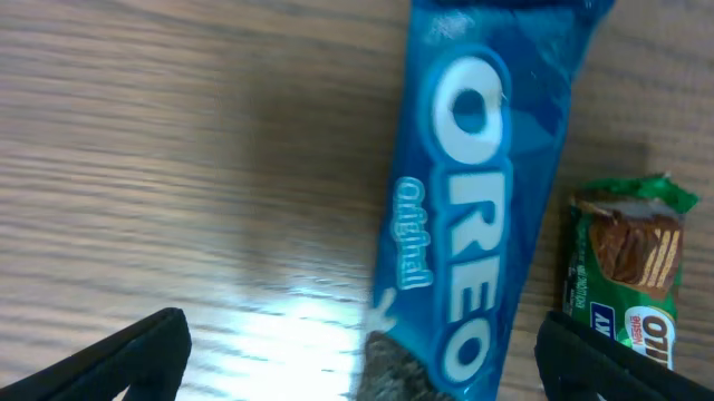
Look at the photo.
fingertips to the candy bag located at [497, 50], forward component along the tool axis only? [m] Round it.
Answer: 0.04
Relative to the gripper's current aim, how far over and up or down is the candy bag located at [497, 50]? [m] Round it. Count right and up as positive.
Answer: (+0.04, +0.07)
